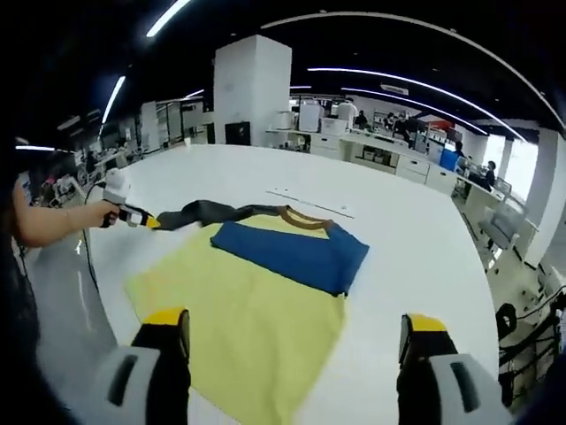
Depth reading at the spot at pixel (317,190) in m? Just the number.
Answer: 0.61
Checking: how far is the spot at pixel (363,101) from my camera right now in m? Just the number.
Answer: 4.81
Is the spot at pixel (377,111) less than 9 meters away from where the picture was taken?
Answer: Yep.
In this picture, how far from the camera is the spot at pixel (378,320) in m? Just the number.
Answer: 0.24
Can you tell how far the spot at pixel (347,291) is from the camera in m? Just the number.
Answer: 0.28
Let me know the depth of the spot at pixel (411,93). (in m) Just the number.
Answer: 3.74
